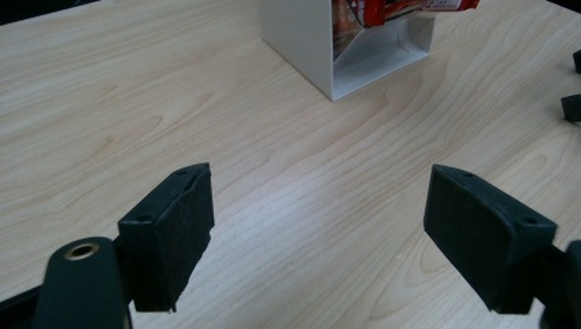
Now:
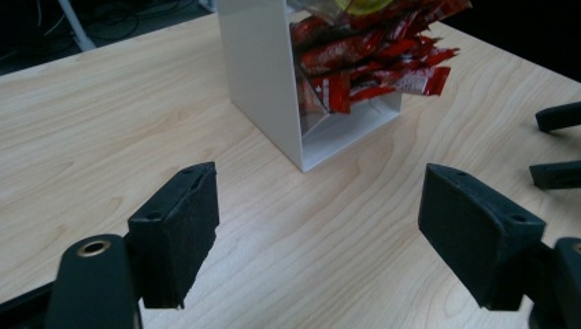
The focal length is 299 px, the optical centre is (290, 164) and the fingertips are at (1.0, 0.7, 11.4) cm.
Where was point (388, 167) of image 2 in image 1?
[416, 100]
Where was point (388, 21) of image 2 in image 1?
out of view
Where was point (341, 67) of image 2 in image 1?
out of view
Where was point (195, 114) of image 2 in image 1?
[227, 50]
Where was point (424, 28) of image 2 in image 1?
out of view
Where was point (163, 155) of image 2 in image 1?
[199, 83]
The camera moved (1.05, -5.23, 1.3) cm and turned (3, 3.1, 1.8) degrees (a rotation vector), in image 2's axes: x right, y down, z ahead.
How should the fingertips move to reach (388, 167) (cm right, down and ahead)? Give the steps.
Same point in image 1: (416, 100)
Lens distortion: small
Corrected for the turn = (416, 100) rotated by (-3, -3.1, -1.8) degrees = (394, 114)
Parallax in y = 114 - 167 = -53 px
Pixels from centre = 114 - 164 = -50 px
Depth = (focal length * move down - pixels from centre * move ahead) / parallax = (299 * (-5.23) - (-50) * 1.3) / (-53) = (-1563.77 - (-65)) / (-53) = -1498.77 / (-53) = 28.3 cm
Right of the camera = (x - centre x) * depth / focal length = (388 - 290) * 28.3 / 299 = 9.3 cm
Down from the camera = (y - centre y) * depth / focal length = (167 - 164) * 28.3 / 299 = 0.3 cm
Offset = (right, down, depth) - fingertips = (9.3, 0.3, 28.3) - (1.0, 0.7, 11.4) = (8.3, -0.4, 16.9) cm
Between the fingers? no
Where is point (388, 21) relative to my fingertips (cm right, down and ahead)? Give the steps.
Same point in image 1: out of view, so can't triangulate
Depth by eye ≈ 19.3 cm
Right of the camera ≈ 6.4 cm
Down from the camera ≈ -9.4 cm
Offset = (right, down, depth) - fingertips = (6.4, -9.4, 19.3) - (1.0, 0.7, 11.4) = (5.4, -10.1, 7.9) cm
Between the fingers? no
